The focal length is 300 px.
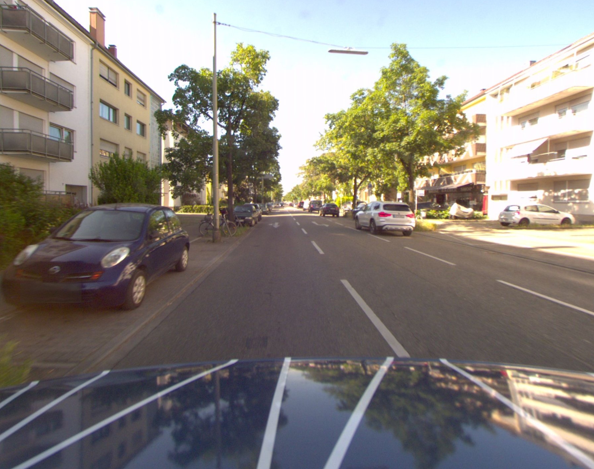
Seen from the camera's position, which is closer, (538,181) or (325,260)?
(325,260)

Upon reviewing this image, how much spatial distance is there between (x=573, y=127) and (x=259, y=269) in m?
22.6

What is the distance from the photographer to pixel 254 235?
1559 centimetres

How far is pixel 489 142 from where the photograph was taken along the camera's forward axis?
2786cm

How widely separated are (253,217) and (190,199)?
930 inches

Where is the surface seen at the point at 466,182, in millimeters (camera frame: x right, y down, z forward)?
(16463, -5187, 29783)

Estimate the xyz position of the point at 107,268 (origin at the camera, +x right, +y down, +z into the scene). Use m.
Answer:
(-2.65, 0.46, 4.18)

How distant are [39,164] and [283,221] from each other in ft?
53.0

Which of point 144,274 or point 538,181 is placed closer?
point 144,274

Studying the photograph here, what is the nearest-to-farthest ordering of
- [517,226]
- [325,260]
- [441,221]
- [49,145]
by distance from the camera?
1. [325,260]
2. [49,145]
3. [517,226]
4. [441,221]

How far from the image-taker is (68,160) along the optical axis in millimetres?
15598

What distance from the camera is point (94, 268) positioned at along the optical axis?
4044 millimetres

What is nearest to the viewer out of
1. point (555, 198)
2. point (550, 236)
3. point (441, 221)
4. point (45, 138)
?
point (45, 138)

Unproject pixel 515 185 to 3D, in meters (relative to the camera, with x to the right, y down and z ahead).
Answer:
(18.16, -4.15, 25.65)

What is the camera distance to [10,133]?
1356 centimetres

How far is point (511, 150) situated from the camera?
25224mm

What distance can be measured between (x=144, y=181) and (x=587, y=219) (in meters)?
25.9

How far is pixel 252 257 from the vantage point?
9458 millimetres

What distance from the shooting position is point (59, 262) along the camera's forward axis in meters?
4.03

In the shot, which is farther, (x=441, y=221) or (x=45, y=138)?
(x=441, y=221)

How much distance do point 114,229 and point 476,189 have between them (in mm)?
32498

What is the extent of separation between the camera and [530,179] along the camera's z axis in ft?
73.2

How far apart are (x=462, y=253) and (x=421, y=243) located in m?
2.50
